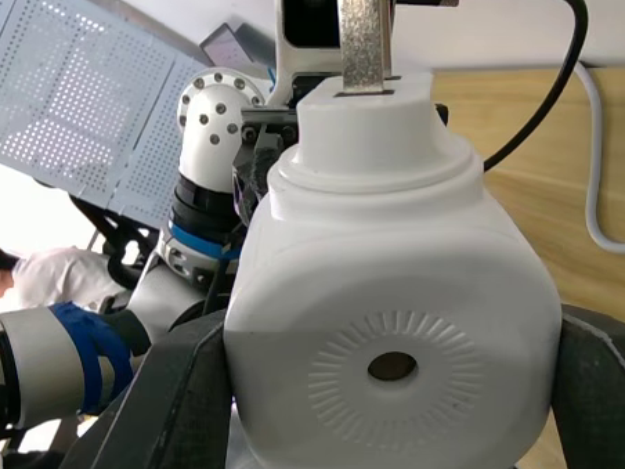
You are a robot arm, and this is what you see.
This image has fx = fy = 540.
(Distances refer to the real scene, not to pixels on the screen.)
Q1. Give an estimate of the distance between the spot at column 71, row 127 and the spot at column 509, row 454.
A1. 139.6 centimetres

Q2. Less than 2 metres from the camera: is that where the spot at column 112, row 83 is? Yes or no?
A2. yes

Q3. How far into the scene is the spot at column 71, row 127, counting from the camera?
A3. 131.6 centimetres

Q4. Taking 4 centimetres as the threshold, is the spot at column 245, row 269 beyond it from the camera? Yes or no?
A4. yes

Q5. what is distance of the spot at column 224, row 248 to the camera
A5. 34.7 centimetres

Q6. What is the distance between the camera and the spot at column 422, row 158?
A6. 8.4 centimetres

